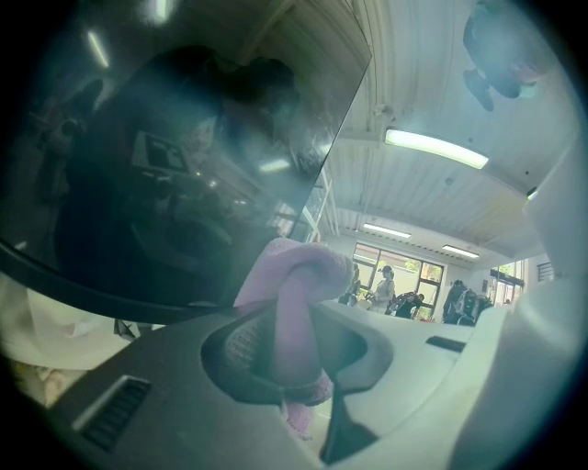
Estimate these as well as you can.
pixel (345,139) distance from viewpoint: 160.9 centimeters
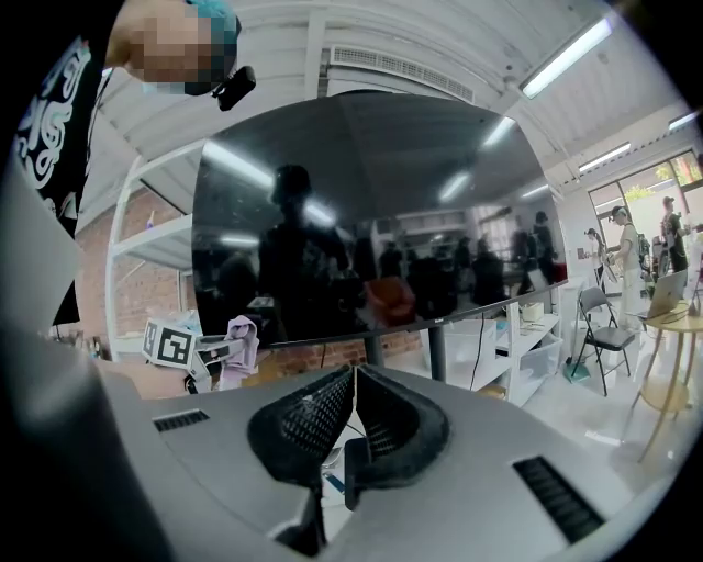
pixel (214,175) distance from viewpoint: 34.6 centimeters
